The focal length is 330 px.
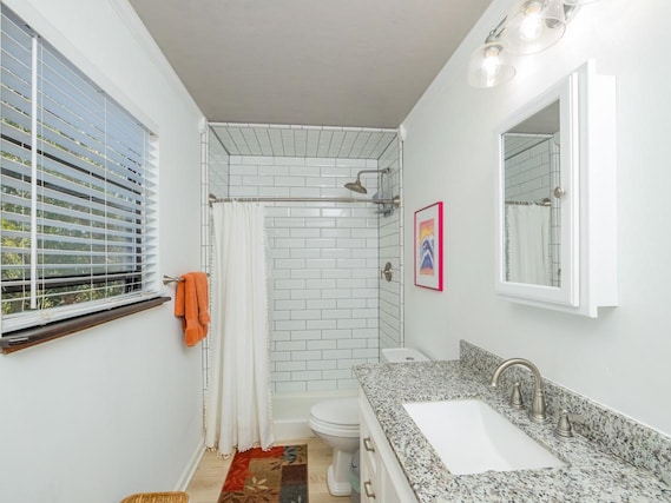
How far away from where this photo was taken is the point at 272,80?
6.21ft

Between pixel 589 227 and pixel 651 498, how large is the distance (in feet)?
1.87

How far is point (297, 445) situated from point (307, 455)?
0.14m

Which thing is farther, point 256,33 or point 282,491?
point 282,491

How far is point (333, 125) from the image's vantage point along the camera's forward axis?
253cm

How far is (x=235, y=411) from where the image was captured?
2.34m

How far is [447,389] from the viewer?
1253 millimetres

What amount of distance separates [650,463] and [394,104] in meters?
2.06

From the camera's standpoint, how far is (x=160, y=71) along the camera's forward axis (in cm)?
169

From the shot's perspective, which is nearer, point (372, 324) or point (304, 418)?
point (304, 418)

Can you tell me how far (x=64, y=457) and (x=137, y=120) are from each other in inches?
50.7

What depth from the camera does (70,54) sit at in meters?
1.03

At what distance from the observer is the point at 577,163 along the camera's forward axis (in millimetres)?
850

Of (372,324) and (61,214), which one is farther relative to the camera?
(372,324)

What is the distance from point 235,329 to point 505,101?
2060 millimetres

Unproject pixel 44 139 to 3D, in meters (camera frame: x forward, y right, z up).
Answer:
(0.96, -0.83, 0.32)

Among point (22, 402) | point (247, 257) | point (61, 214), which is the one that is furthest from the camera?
point (247, 257)

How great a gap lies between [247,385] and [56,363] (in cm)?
151

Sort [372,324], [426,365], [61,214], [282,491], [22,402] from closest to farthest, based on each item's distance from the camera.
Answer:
[22,402] → [61,214] → [426,365] → [282,491] → [372,324]

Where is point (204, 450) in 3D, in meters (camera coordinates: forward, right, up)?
(2.31, -0.90, -1.38)

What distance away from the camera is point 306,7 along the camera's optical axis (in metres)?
1.35

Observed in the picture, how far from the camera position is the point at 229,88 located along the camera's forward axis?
1987 millimetres

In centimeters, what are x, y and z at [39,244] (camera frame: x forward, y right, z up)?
(94, -83, 2)
